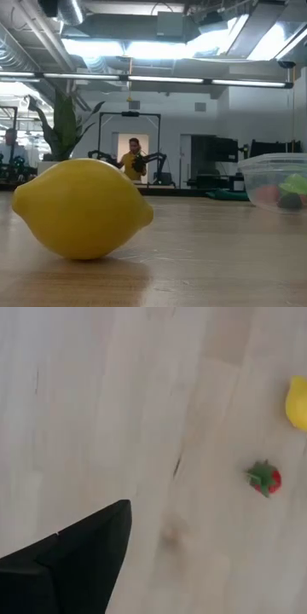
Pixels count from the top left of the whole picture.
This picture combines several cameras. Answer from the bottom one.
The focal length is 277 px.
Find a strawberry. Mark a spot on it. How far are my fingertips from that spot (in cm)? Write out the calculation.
Where the fingertips would meet: pixel (214, 511), depth ≈ 11.0 cm
Strawberry: pixel (263, 478), depth ≈ 30.9 cm
Ahead = object depth - fingertip depth = 30.9 - 11.0 = 19.9 cm
Right of the fingertips ≈ 7.3 cm
Down from the fingertips ≈ -0.2 cm
Straight-line distance = √(ahead² + right² + down²) = √(19.9² + 7.3² + (-0.2)²) = 21.2 cm
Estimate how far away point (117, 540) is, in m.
0.091
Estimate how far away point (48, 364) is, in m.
0.287
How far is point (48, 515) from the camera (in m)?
0.314
